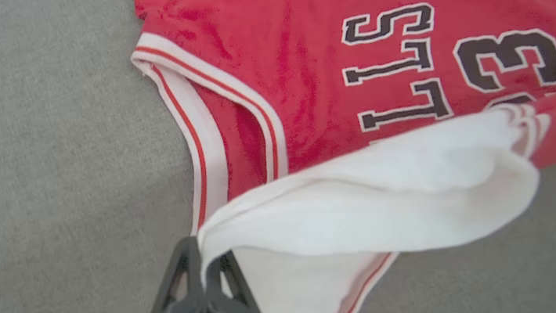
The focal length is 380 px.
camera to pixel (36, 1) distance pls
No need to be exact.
roughly 29 centimetres
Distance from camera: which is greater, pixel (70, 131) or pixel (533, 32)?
pixel (533, 32)
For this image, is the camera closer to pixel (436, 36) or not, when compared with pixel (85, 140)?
no
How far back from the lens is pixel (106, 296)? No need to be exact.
roughly 21 centimetres
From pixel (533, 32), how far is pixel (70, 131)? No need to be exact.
roughly 34 centimetres
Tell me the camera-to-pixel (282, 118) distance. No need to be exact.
roughly 26 centimetres
